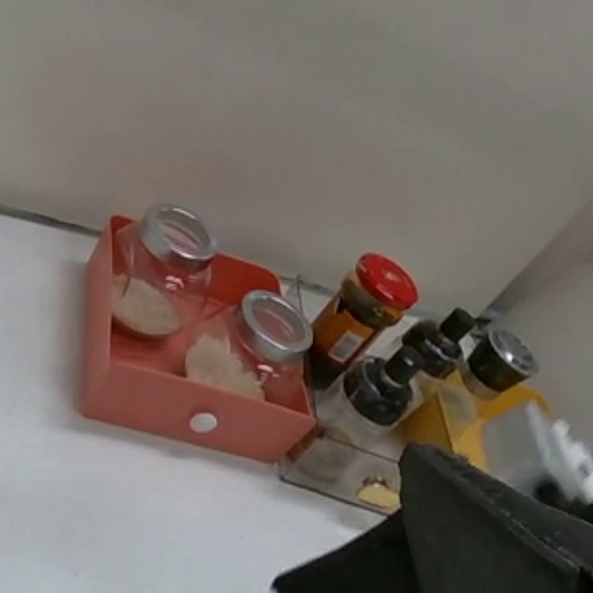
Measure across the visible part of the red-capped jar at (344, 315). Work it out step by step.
Physical size ≈ 5.2 cm
Opposite edges: (330, 302), (372, 339)
Apparent size = √((372 - 330)² + (339 - 302)²) = 56 px
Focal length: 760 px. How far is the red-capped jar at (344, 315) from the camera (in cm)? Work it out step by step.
Distance = focal length × physical size / apparent size = 760 × 5.2 / 56 = 70.6 cm
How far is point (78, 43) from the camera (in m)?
0.621
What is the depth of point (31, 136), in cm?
67.8
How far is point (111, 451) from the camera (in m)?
0.583
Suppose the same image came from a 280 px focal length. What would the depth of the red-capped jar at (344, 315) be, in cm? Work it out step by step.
Distance = focal length × physical size / apparent size = 280 × 5.2 / 56 = 26.0 cm
